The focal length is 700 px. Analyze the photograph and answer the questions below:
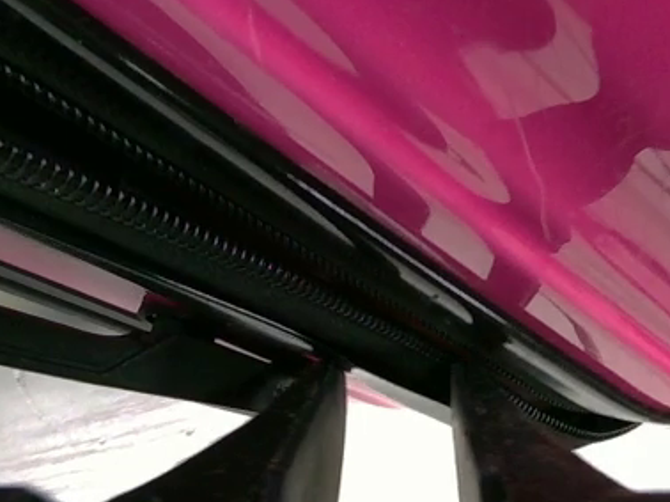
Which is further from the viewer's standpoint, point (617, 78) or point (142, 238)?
point (142, 238)

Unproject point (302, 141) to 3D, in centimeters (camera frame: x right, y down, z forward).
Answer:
(-0.5, -1.6, 10.0)

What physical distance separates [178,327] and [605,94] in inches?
3.45

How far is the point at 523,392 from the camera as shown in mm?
140

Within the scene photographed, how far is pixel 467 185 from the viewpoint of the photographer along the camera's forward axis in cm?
10.3

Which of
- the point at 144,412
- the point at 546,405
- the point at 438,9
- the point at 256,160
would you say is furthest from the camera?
the point at 144,412

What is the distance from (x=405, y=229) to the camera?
114mm

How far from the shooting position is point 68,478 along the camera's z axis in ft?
0.683

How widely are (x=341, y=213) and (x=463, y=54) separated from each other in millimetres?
37

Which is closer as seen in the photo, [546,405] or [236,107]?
[236,107]

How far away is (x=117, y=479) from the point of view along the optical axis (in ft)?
0.712

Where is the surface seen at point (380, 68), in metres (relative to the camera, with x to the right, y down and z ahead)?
(0.006, -0.023, 0.088)

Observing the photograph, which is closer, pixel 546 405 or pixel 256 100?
pixel 256 100

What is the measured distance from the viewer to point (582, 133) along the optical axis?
0.091 meters

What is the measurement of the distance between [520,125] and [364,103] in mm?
21

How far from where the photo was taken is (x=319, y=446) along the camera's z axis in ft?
0.348

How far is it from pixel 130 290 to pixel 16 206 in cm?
2.5

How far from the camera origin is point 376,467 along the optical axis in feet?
0.920

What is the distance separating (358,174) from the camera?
10.5 centimetres

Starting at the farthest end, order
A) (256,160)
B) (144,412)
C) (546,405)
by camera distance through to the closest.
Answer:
(144,412), (546,405), (256,160)

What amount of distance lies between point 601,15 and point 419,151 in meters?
0.031

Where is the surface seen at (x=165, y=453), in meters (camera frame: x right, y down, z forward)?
(-0.055, 0.066, 0.227)

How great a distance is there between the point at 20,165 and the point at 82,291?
0.103ft
